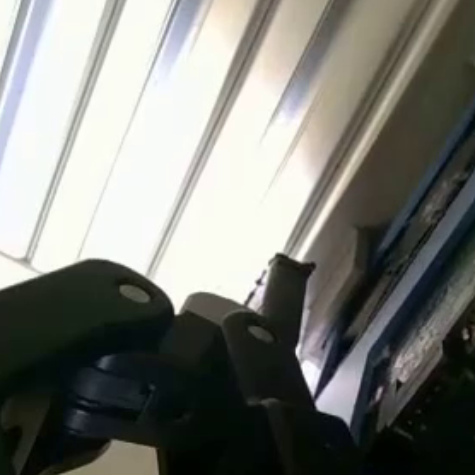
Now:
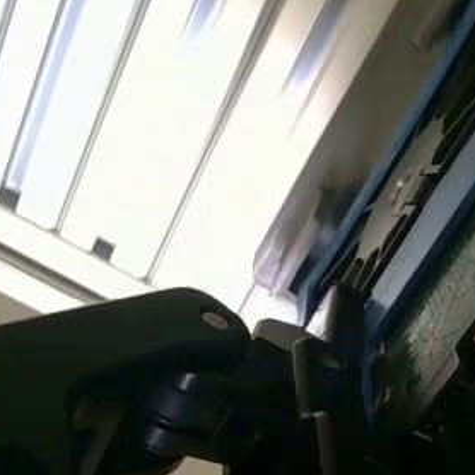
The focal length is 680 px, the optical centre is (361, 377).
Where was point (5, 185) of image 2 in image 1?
out of view
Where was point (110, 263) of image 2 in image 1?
hidden
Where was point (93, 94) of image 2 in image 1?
[62, 107]
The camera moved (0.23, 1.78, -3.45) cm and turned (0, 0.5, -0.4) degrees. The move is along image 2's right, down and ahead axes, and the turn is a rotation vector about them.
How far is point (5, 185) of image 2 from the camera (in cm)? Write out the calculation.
Same point in image 1: out of view, so can't triangulate
Depth ≈ 27.5 cm
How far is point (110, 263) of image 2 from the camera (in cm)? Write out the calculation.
Same point in image 1: hidden, so can't triangulate
Depth ≈ 28.9 cm
